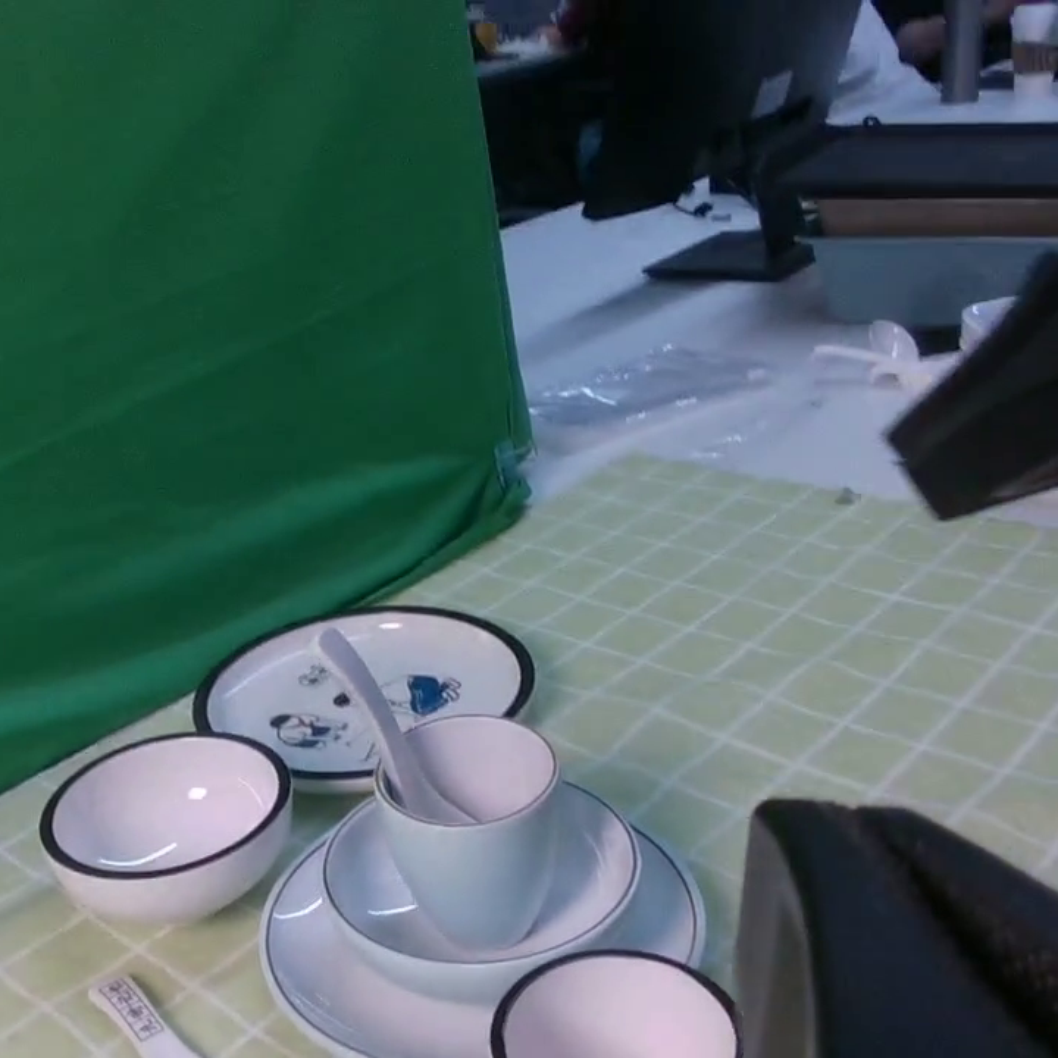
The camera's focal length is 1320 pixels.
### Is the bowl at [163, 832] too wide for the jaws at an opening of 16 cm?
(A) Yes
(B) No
B

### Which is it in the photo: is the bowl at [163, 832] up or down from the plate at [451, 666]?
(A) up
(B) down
B

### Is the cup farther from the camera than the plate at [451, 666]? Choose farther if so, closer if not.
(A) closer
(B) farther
A

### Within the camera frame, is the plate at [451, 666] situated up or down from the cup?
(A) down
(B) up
B

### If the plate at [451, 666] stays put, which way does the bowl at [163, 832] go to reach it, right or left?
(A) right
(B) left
A

